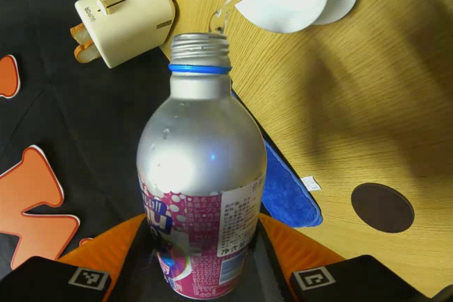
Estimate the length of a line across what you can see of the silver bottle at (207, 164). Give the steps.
Real size ≈ 5.5 cm
Edge pixels: (139, 176), (265, 155)
Size in the image = √((265 - 139)² + (176 - 155)²) = 128 px
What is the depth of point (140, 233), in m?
0.108
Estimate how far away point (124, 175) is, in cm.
44.6
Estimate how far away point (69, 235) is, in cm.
34.7
